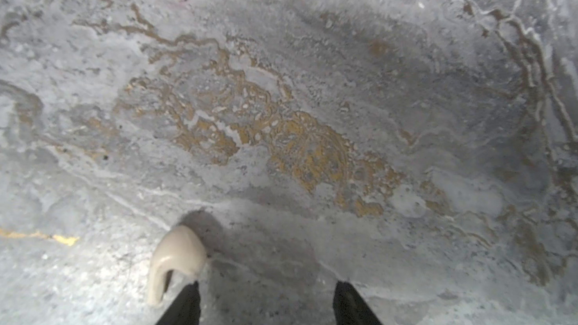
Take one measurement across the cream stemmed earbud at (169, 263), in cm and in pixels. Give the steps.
Physical size ≈ 2.5 cm
Endpoints: (147, 278), (202, 242)
Size in pixels = √((202 − 147)² + (278 − 242)²) = 66 px
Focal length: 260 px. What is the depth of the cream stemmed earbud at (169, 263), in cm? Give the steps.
Distance = focal length × physical size ÷ size in pixels = 260 × 2.5 ÷ 66 = 9.8 cm
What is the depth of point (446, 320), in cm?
11.9
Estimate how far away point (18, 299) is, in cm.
10.0
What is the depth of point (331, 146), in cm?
11.3
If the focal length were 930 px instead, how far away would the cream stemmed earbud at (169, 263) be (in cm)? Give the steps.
Distance = focal length × physical size ÷ size in pixels = 930 × 2.5 ÷ 66 = 35.2 cm
